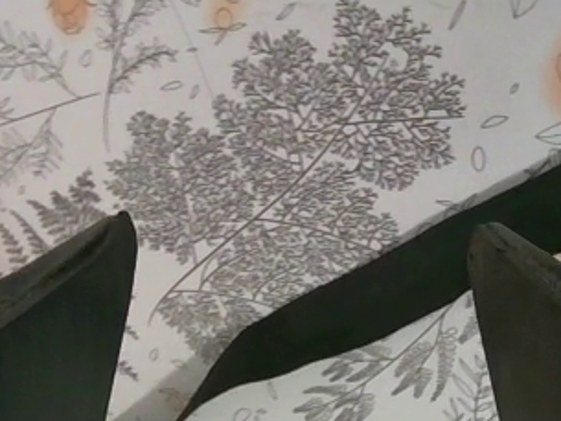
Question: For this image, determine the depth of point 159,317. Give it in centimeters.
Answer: 29.3 centimeters.

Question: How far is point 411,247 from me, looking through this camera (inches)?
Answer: 9.0 inches.

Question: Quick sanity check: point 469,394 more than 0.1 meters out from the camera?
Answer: Yes.

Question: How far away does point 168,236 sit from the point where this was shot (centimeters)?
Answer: 27.7 centimeters.

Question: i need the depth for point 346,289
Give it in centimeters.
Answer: 24.6 centimeters.

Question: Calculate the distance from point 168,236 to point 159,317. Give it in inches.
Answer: 1.4 inches.

